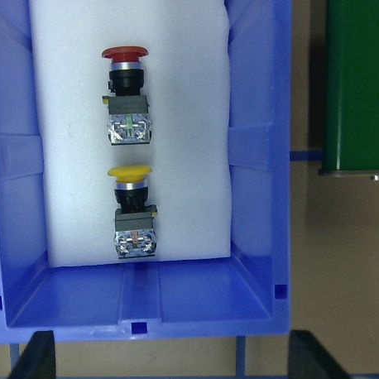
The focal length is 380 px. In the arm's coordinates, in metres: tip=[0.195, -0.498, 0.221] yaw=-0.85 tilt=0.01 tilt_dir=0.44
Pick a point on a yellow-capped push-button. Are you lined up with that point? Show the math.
Yellow-capped push-button: pixel (134, 216)
Going straight down, the gripper lands at: (160, 240)
Error right in the picture ~ -0.022 m
Error up in the picture ~ 0.027 m
Picture right, in the arm's axes = (cos(yaw), sin(yaw)) = (cos(-0.85), sin(-0.85)) = (0.660, -0.751)
Picture up, in the arm's axes = (-sin(yaw), cos(yaw)) = (0.751, 0.660)
Move = error right * picture right + error up * picture up = -0.022 * (0.660, -0.751) + 0.027 * (0.751, 0.660) = (0.006, 0.034) m
Target = tip + move = (0.195, -0.498) + (0.006, 0.034) = (0.201, -0.464) m
Distance to move = sqrt(0.006**2 + 0.034**2) = 0.035 m
Lined up (within 0.02 m)? 0.035 >= 0.02, so no
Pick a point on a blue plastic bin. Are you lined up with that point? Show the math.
Blue plastic bin: pixel (259, 149)
Going straight down, the gripper lands at: (160, 240)
Error right in the picture ~ 0.067 m
Error up in the picture ~ 0.079 m
Picture right, in the arm's axes = (cos(yaw), sin(yaw)) = (cos(-0.85), sin(-0.85)) = (0.660, -0.751)
Picture up, in the arm's axes = (-sin(yaw), cos(yaw)) = (0.751, 0.660)
Move = error right * picture right + error up * picture up = 0.067 * (0.660, -0.751) + 0.079 * (0.751, 0.660) = (0.104, 0.002) m
Target = tip + move = (0.195, -0.498) + (0.104, 0.002) = (0.299, -0.496) m
Distance to move = sqrt(0.104**2 + 0.002**2) = 0.104 m
Lined up (within 0.02 m)? 0.104 >= 0.02, so no
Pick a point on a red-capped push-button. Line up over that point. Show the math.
Red-capped push-button: pixel (126, 103)
Going straight down, the gripper lands at: (160, 240)
Error right in the picture ~ -0.025 m
Error up in the picture ~ 0.120 m
Picture right, in the arm's axes = (cos(yaw), sin(yaw)) = (cos(-0.85), sin(-0.85)) = (0.660, -0.751)
Picture up, in the arm's axes = (-sin(yaw), cos(yaw)) = (0.751, 0.660)
Move = error right * picture right + error up * picture up = -0.025 * (0.660, -0.751) + 0.120 * (0.751, 0.660) = (0.074, 0.098) m
Target = tip + move = (0.195, -0.498) + (0.074, 0.098) = (0.269, -0.400) m
Distance to move = sqrt(0.074**2 + 0.098**2) = 0.123 m
Lined up before the move (within 0.02 m)? 0.123 >= 0.02, so no
